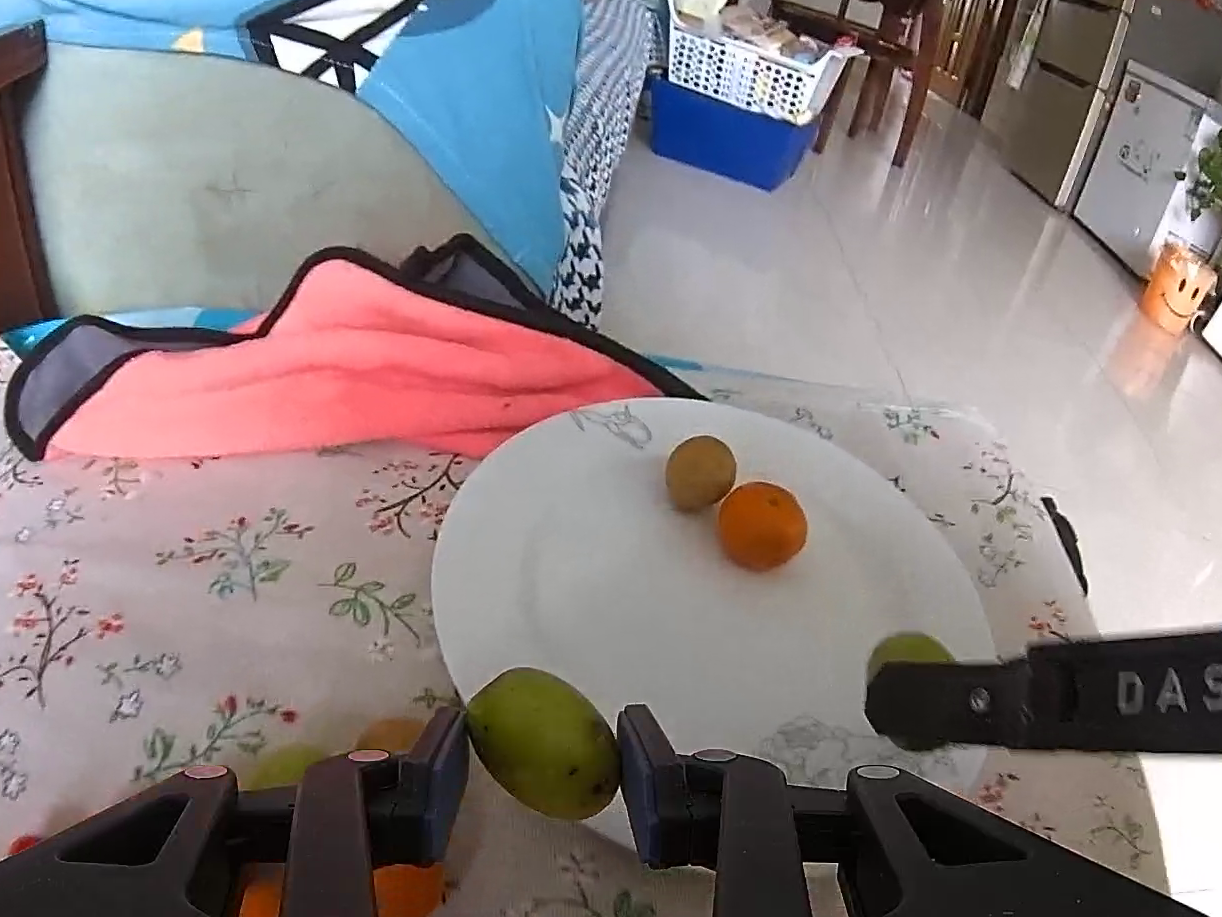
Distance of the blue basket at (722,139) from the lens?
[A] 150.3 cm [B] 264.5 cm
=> [A]
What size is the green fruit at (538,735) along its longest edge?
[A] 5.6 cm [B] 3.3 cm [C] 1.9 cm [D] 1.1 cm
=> [B]
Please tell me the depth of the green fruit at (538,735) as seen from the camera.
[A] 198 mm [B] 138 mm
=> [B]
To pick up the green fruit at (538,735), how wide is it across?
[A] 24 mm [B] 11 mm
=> [A]
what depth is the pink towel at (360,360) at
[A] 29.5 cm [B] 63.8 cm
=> [A]
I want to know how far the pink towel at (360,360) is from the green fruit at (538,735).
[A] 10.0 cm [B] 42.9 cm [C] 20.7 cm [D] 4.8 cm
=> [C]
